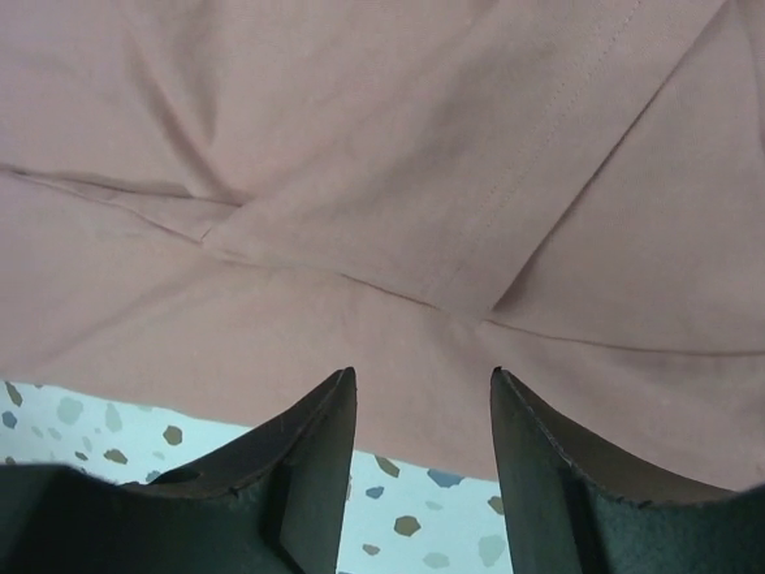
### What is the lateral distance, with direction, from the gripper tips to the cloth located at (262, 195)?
0.069 m left

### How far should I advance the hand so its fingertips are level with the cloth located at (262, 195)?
Approx. 0.099 m

